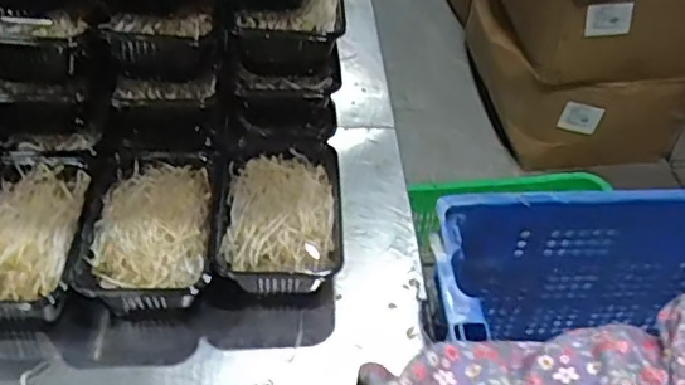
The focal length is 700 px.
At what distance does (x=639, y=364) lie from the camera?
364 mm

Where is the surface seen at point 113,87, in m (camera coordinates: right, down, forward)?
(-0.237, -0.109, 0.726)

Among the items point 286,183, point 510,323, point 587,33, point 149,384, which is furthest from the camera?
point 587,33

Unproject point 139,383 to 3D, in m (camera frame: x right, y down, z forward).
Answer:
(-0.180, 0.169, 0.620)

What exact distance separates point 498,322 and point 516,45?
113.1 cm

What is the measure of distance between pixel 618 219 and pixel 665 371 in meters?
0.403

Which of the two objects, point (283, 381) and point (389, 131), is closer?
point (283, 381)

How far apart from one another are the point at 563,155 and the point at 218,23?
1485 millimetres

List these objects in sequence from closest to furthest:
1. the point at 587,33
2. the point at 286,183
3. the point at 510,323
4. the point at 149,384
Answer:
the point at 149,384, the point at 286,183, the point at 510,323, the point at 587,33

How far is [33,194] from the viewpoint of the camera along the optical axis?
2.270 feet

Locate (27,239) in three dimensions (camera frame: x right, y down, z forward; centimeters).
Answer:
(-29.4, 4.4, 65.3)

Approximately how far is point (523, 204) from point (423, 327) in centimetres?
16.0

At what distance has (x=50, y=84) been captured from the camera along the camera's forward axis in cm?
71.0

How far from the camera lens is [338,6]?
732 millimetres

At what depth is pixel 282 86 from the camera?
2.400 feet

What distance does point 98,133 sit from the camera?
0.759 meters

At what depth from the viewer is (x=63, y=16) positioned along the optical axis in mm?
675

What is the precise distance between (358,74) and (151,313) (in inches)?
17.21

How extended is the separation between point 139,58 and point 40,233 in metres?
0.197

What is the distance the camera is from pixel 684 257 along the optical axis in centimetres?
79.0

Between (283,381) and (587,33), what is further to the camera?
(587,33)

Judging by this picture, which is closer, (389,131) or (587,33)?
(389,131)

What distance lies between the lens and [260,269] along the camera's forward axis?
65.4 cm
